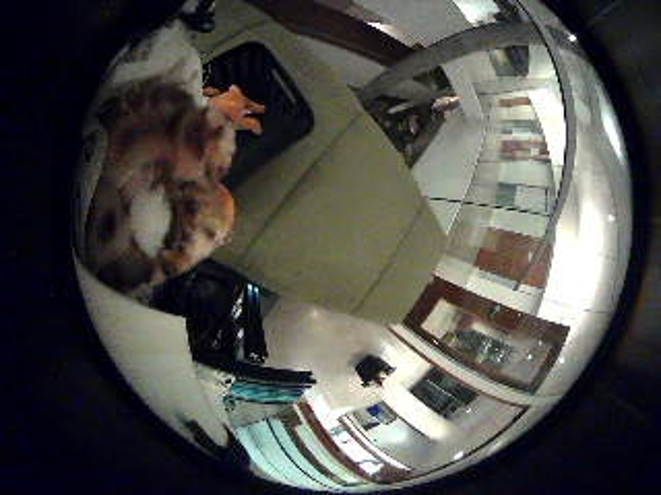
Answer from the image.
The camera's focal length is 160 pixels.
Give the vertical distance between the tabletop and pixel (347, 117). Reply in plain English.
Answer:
Pixel (347, 117) is 0.0 cm above the tabletop.
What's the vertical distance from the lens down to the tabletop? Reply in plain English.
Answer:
The camera is 48.6 cm above the tabletop.
